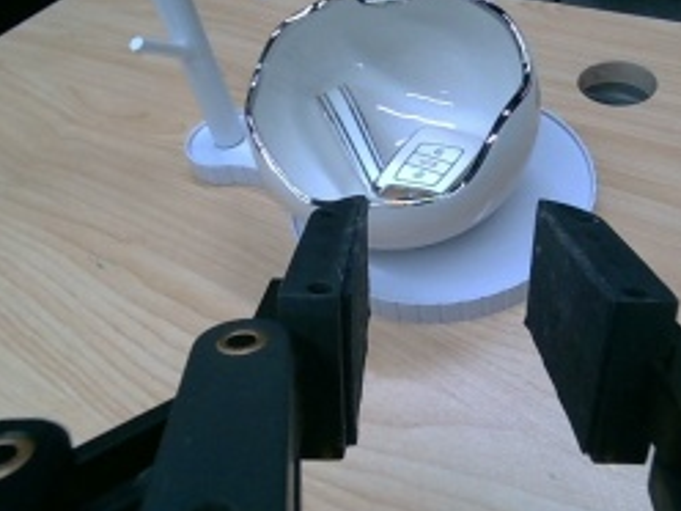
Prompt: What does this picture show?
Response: It shows an open black gripper facing a shiny white bowl with a small white object with a button-like panel inside, set on a round white base on a pale wooden table beside a white post.

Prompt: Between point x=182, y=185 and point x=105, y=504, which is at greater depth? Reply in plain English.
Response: Of point x=182, y=185 and point x=105, y=504, the camera is farther from point x=182, y=185.

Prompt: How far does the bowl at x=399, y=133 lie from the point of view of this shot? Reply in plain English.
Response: The depth at the bowl at x=399, y=133 is 12.5 in.

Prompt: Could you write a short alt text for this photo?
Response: A robot gripper's black jaws open in front of a silver-rimmed white bowl on a wooden table.

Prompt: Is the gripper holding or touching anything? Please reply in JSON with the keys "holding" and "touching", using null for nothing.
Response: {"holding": null, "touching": null}

